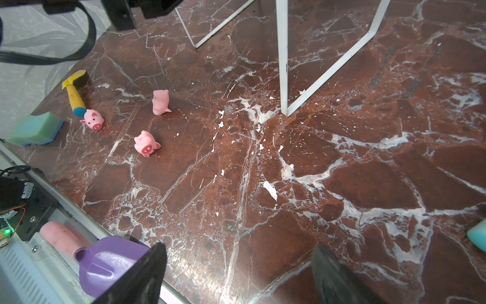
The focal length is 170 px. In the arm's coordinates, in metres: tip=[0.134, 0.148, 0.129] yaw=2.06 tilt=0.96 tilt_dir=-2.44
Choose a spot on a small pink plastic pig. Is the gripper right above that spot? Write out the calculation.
Small pink plastic pig: at (145, 144)
Spot straight below the gripper: (265, 247)
Gap right in the image ≈ -0.182 m
Gap up in the image ≈ 0.142 m
Image right, in the arm's axes = (cos(yaw), sin(yaw)) = (cos(2.06), sin(2.06)) = (-0.470, 0.883)
Image up, in the arm's axes = (-sin(yaw), cos(yaw)) = (-0.883, -0.470)
Move = gap right × image right + gap up × image up = -0.182 × (-0.470, 0.883) + 0.142 × (-0.883, -0.470) = (-0.040, -0.227) m
New position = tip + move = (0.134, 0.148) + (-0.040, -0.227) = (0.094, -0.079) m
Length of the move = √((-0.040)² + (-0.227)²) = 0.230 m
Lined up (within 0.02 m)? 0.230 ≥ 0.02, so no
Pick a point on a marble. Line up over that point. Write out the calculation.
Marble: at (370, 166)
Spot straight below the gripper: (265, 247)
Gap right in the image ≈ 0.133 m
Gap up in the image ≈ 0.082 m
Image right, in the arm's axes = (cos(yaw), sin(yaw)) = (cos(2.06), sin(2.06)) = (-0.470, 0.883)
Image up, in the arm's axes = (-sin(yaw), cos(yaw)) = (-0.883, -0.470)
Move = gap right × image right + gap up × image up = 0.133 × (-0.470, 0.883) + 0.082 × (-0.883, -0.470) = (-0.135, 0.079) m
New position = tip + move = (0.134, 0.148) + (-0.135, 0.079) = (-0.001, 0.227) m
Length of the move = √((-0.135)² + 0.079²) = 0.156 m
Already lined up (within 0.02 m)? 0.156 ≥ 0.02, so no
